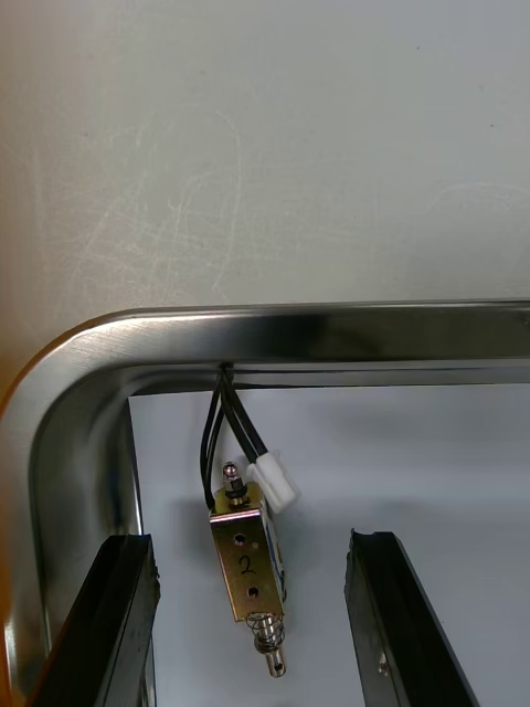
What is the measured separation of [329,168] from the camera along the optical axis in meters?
0.112

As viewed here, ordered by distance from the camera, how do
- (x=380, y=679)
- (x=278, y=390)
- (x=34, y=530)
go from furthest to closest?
(x=278, y=390)
(x=34, y=530)
(x=380, y=679)

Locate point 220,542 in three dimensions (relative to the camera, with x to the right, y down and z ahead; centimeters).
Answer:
(-0.8, 4.9, 10.6)

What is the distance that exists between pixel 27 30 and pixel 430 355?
128 millimetres

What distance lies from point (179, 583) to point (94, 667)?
0.061 meters

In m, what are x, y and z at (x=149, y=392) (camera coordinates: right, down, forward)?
(-0.028, 0.013, 0.115)

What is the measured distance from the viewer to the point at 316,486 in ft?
0.395

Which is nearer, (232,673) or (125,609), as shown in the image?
(125,609)

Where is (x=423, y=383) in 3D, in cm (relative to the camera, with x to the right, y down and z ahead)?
(4.5, 1.1, 11.5)

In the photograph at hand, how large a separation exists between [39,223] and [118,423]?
0.058m

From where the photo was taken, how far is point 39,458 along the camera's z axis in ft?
0.309

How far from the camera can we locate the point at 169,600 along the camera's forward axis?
0.127 meters

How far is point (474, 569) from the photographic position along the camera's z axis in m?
0.122

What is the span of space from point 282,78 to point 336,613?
0.485 feet

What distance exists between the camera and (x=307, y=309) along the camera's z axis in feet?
0.282

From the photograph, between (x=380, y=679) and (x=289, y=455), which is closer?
(x=380, y=679)

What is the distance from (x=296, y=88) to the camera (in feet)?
0.360

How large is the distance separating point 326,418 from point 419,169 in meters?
0.069

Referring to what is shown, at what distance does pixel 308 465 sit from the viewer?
12.0cm

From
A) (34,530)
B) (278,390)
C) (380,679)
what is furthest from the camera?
(278,390)

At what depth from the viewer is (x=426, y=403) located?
11.7 cm
